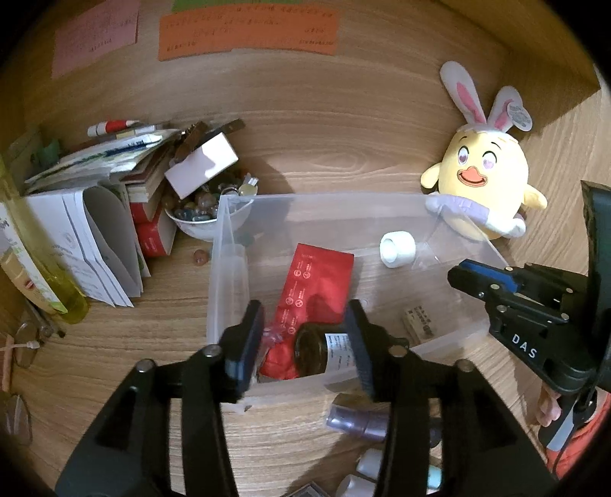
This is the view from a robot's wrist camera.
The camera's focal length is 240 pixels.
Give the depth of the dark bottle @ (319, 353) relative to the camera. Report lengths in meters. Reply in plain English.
0.129 m, roughly.

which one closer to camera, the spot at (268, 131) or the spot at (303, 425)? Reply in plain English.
the spot at (303, 425)

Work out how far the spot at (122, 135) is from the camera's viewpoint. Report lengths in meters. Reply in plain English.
I'd estimate 0.170 m.

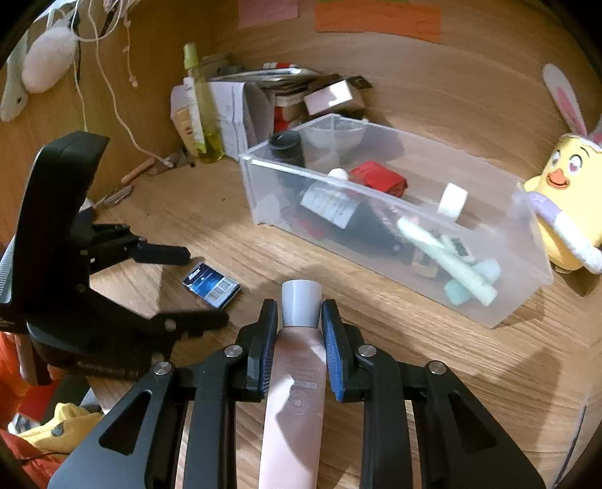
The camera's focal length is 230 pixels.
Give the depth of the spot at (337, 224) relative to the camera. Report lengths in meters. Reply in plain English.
0.177 m, roughly.

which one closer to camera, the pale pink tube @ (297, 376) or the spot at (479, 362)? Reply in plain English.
the pale pink tube @ (297, 376)

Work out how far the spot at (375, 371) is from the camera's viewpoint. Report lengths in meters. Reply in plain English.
I'd estimate 0.065 m.

